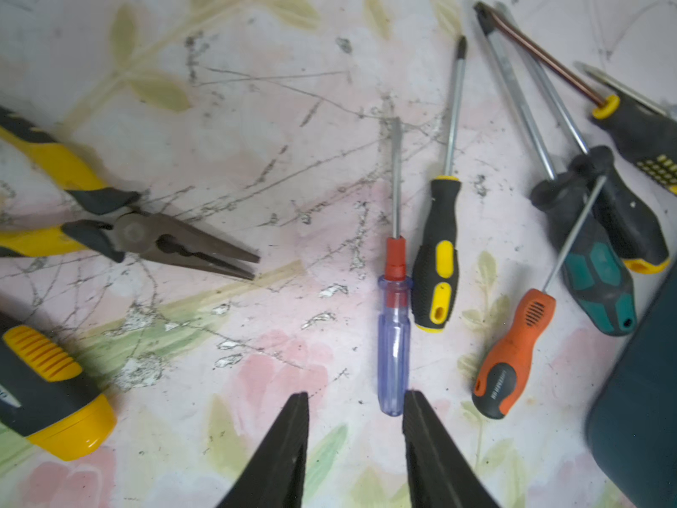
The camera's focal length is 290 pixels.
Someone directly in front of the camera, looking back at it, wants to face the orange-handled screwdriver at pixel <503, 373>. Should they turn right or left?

left

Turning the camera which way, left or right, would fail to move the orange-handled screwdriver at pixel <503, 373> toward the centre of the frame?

left

